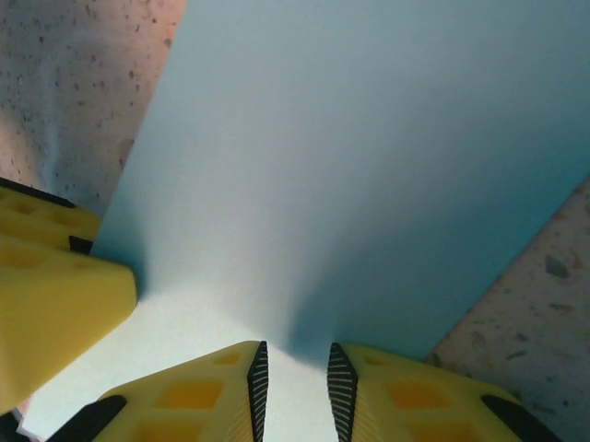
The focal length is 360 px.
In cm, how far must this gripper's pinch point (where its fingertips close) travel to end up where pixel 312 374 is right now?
0.9

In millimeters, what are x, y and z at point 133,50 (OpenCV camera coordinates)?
(-50, -53, 109)

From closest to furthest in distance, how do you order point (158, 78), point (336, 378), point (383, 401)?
point (383, 401), point (336, 378), point (158, 78)

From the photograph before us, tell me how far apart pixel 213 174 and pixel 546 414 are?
0.091 metres

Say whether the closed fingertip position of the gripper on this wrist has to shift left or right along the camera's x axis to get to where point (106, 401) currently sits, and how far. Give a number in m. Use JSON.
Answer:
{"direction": "left", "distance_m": 0.034}

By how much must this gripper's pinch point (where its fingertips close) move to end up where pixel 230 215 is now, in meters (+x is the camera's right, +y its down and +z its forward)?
(-0.020, -0.037, 0.006)

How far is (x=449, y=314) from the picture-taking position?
2.90 inches

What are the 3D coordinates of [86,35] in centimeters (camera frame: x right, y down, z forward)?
(-7.1, -6.4, 12.0)

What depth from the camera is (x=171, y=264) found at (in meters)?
0.111

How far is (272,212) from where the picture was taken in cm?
9.3

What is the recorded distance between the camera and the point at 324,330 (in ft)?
0.305

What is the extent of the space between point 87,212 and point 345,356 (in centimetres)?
10.7

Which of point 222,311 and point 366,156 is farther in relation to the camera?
point 222,311

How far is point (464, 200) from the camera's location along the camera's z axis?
67 mm

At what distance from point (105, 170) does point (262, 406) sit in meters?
0.101

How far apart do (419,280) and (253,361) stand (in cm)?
3.9

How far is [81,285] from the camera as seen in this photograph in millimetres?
93

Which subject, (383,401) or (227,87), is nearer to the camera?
(383,401)

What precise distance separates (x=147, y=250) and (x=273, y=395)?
5.9 centimetres

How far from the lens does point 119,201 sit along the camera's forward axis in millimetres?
113

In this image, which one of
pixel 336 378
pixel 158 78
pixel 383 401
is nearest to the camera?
pixel 383 401

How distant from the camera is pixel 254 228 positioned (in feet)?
0.316

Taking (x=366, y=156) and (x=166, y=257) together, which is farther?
(x=166, y=257)

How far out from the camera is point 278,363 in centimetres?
10.4

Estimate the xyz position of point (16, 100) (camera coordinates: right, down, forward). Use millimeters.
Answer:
(-126, -56, 160)

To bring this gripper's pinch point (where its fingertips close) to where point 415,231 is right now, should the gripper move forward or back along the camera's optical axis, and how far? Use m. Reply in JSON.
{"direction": "back", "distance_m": 0.019}

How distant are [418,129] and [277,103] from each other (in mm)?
34
